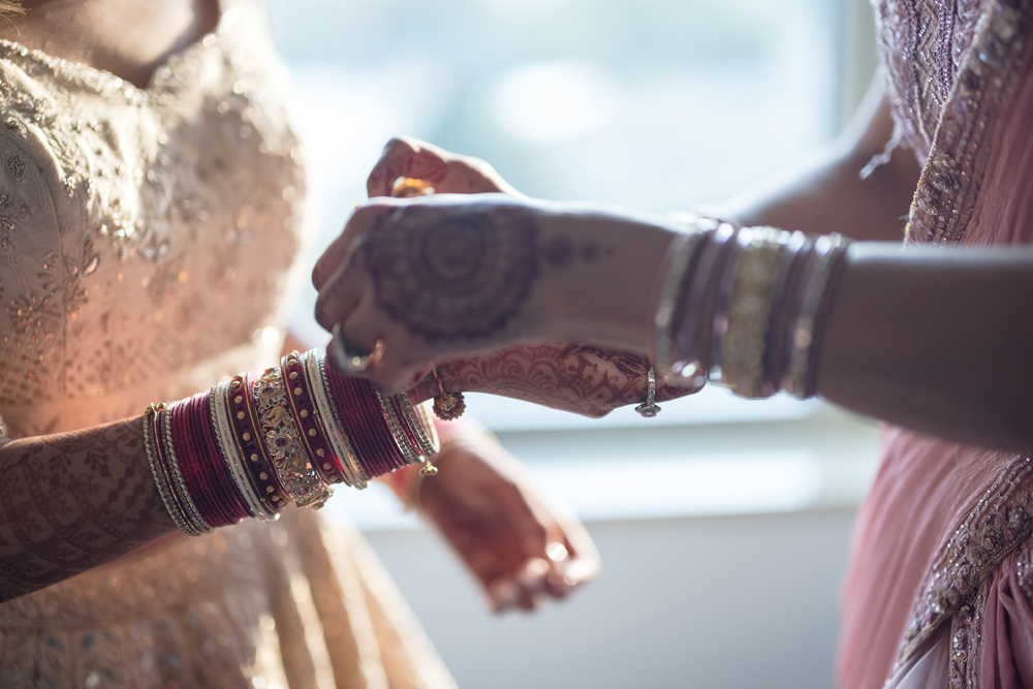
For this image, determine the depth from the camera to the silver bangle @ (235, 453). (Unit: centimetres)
Roughly 43.5 cm.
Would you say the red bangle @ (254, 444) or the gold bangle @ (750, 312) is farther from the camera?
I think the red bangle.
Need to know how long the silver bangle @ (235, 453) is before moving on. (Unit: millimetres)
I make the silver bangle @ (235, 453) about 66 mm.
